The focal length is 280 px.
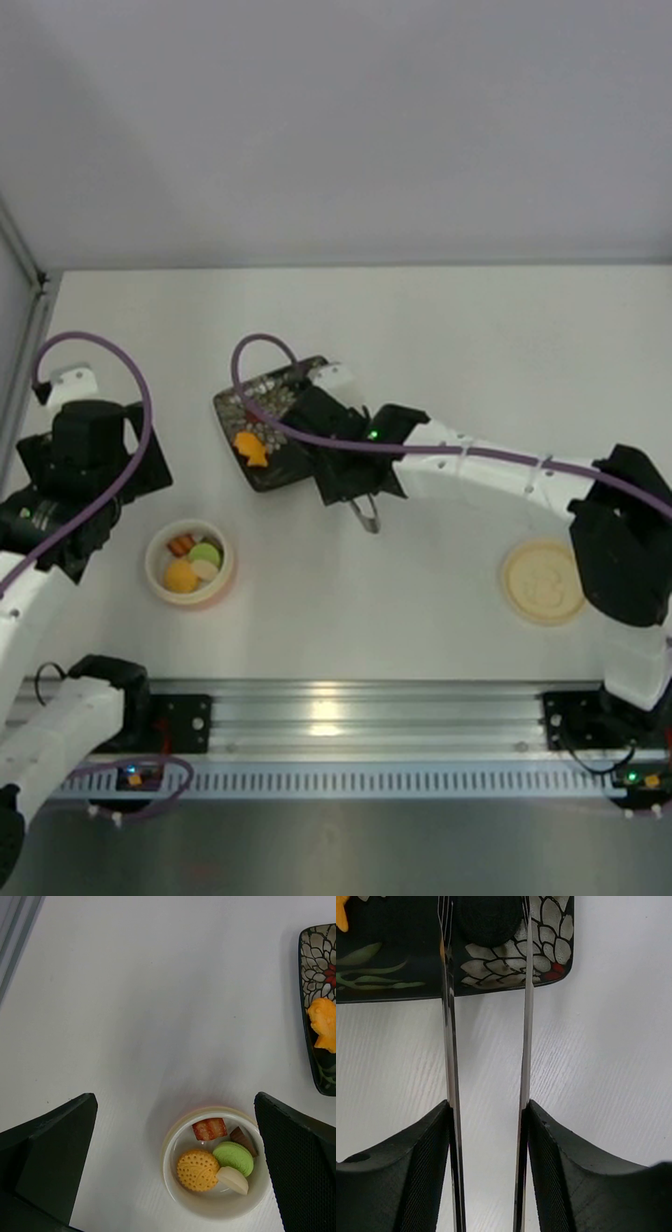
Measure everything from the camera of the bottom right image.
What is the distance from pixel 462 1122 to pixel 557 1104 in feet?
0.280

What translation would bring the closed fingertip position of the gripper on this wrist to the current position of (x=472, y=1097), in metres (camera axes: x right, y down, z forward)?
(-0.018, 0.007, 0.086)

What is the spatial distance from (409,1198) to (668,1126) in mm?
269

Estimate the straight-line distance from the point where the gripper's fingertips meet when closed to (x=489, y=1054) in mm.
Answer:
84

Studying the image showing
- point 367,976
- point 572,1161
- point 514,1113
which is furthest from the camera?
point 514,1113

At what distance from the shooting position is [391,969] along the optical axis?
7.55 inches

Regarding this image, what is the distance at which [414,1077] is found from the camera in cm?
22.5

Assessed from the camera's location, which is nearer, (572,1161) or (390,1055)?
(572,1161)

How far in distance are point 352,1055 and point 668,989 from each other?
0.874ft

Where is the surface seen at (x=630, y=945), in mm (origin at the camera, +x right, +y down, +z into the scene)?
(101, -94, 221)

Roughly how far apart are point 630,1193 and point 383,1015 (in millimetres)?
212

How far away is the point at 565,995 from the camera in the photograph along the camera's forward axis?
22.4cm

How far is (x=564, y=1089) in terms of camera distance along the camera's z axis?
242mm

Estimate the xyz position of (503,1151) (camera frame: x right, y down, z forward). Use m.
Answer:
(0.000, 0.080, 0.249)

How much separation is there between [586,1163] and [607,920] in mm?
208

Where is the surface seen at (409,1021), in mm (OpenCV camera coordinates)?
(-75, -34, 214)

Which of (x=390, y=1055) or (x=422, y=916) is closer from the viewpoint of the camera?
(x=422, y=916)

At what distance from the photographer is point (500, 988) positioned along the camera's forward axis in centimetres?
19.0

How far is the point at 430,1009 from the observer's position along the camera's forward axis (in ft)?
0.702

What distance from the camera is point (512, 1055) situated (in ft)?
0.755

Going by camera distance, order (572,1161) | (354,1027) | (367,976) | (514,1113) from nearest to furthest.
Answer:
(572,1161) < (367,976) < (354,1027) < (514,1113)

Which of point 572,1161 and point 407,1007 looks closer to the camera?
point 572,1161

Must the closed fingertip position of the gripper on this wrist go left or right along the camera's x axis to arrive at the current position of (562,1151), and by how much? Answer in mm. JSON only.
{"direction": "right", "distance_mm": 26}

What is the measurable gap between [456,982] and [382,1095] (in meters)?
0.113

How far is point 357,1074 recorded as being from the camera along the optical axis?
219mm

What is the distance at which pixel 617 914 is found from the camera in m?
0.215

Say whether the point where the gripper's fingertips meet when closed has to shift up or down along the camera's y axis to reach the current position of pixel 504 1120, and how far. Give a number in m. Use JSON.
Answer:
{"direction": "down", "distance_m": 0.028}
